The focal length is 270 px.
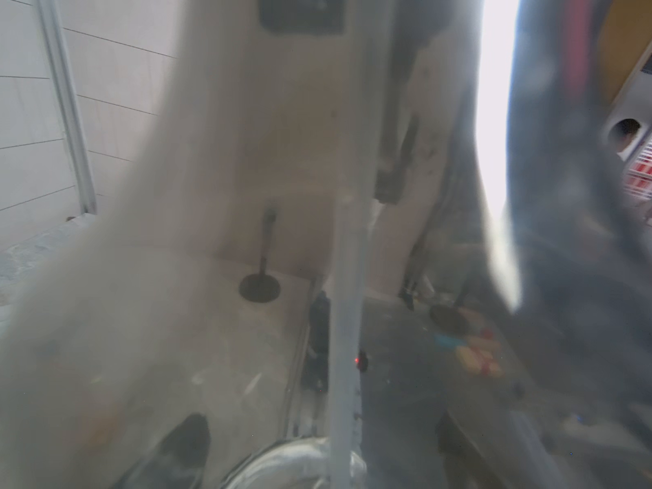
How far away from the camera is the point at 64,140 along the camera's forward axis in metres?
0.705

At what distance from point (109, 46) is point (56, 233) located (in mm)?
432

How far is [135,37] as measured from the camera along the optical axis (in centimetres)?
61.7

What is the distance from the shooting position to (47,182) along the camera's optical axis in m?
0.686

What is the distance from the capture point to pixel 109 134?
71.1 centimetres

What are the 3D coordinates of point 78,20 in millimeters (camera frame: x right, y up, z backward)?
(-535, 454, -609)

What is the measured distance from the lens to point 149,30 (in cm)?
61.0

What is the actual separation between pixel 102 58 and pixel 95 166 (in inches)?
10.12

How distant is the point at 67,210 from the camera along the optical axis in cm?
75.3

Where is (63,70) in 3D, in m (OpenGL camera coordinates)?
(-0.612, 0.380, -0.650)

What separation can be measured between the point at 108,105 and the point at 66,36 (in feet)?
0.445

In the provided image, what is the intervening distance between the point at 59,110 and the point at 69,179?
0.161m

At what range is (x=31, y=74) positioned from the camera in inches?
23.85

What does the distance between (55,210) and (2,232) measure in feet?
0.398

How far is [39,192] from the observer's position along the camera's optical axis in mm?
673

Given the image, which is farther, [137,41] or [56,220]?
[56,220]

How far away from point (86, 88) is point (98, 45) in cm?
10.3

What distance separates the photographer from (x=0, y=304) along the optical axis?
0.480 m

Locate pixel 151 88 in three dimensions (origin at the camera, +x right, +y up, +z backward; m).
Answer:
(-0.411, 0.344, -0.659)
